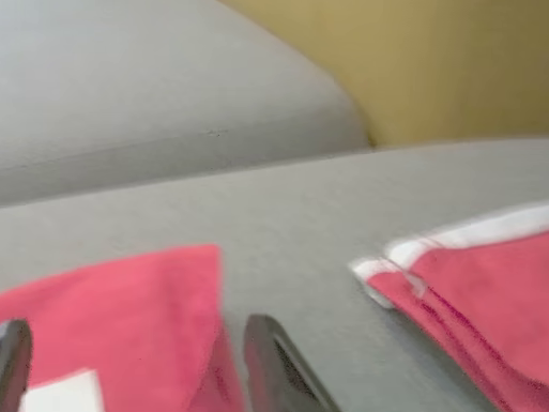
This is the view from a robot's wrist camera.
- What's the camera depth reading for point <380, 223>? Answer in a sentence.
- Along the camera's viewing axis, point <380, 223> is 12 inches out.
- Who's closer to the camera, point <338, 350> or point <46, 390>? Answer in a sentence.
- The nearer to the camera, of point <338, 350> and point <46, 390>, is point <46, 390>.
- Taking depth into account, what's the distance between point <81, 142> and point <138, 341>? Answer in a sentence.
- The actual distance between point <81, 142> and point <138, 341> is close to 15 inches.
